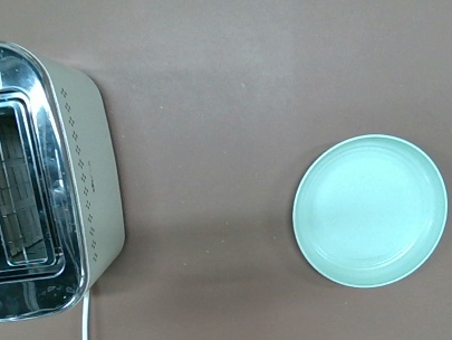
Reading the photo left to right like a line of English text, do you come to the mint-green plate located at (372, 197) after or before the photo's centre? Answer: After.
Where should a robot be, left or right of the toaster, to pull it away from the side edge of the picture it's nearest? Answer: Right.
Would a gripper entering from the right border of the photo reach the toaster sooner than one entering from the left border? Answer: No.
